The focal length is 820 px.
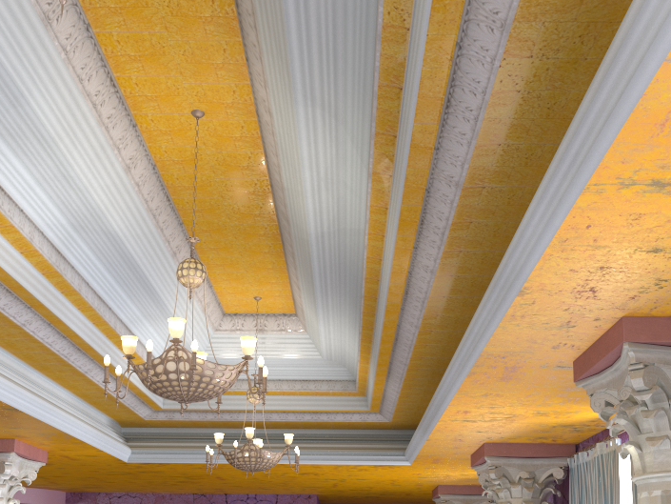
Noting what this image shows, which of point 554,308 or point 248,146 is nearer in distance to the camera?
point 554,308

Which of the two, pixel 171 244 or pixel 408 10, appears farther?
pixel 171 244

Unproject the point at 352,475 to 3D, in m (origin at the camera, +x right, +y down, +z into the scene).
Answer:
(0.27, 3.45, 12.42)

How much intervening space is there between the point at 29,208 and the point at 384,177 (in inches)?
105

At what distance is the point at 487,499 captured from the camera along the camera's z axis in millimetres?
13558

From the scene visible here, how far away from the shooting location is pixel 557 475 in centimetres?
914

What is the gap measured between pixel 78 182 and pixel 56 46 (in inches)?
45.8

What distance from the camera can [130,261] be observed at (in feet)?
24.3

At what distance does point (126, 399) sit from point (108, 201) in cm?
418

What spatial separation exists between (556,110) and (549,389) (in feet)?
10.7

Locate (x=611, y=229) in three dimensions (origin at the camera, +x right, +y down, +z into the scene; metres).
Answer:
(1.19, -0.09, 3.65)

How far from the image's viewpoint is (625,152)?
10.0 feet

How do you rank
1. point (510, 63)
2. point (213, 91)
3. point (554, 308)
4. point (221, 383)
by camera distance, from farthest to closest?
point (213, 91), point (221, 383), point (554, 308), point (510, 63)

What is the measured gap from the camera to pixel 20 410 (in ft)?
25.0

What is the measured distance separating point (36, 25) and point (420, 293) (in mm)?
3032

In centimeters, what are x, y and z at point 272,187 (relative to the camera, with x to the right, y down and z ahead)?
(-52, -51, 707)

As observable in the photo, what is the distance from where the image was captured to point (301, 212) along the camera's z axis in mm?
6609

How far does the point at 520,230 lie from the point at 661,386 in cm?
161

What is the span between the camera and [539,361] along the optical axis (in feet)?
18.8

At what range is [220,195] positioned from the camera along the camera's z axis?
288 inches

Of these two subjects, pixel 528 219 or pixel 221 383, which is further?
pixel 221 383

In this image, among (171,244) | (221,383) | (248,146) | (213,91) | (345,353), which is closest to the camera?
(221,383)

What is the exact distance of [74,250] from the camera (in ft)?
22.6
